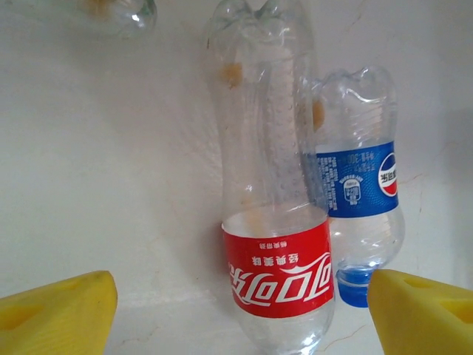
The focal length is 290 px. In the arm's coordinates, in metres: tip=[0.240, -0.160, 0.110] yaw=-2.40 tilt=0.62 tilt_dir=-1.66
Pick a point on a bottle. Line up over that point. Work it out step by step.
Bottle: at (355, 117)
Where the gripper would land: (170, 229)
Error right in the image ~ 0.098 m
Error up in the image ~ 0.064 m
Image right, in the arm's axes = (cos(yaw), sin(yaw)) = (cos(-2.40), sin(-2.40)) = (-0.737, -0.675)
Image up, in the arm's axes = (-sin(yaw), cos(yaw)) = (0.675, -0.737)
Move = error right * image right + error up * image up = 0.098 * (-0.737, -0.675) + 0.064 * (0.675, -0.737) = (-0.029, -0.113) m
Target = tip + move = (0.240, -0.160) + (-0.029, -0.113) = (0.211, -0.273) m
Length of the move = sqrt((-0.029)**2 + (-0.113)**2) = 0.117 m
Lined up before moving (within 0.02 m)? 0.117 >= 0.02, so no
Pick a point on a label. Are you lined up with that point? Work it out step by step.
Label: at (281, 279)
Where the gripper would land: (170, 229)
Error right in the image ~ 0.043 m
Error up in the image ~ -0.021 m
Image right, in the arm's axes = (cos(yaw), sin(yaw)) = (cos(-2.40), sin(-2.40)) = (-0.737, -0.675)
Image up, in the arm's axes = (-sin(yaw), cos(yaw)) = (0.675, -0.737)
Move = error right * image right + error up * image up = 0.043 * (-0.737, -0.675) + (-0.021) * (0.675, -0.737) = (-0.046, -0.014) m
Target = tip + move = (0.240, -0.160) + (-0.046, -0.014) = (0.194, -0.174) m
Length of the move = sqrt((-0.046)**2 + (-0.014)**2) = 0.048 m
Lined up (within 0.02 m)? 0.048 >= 0.02, so no
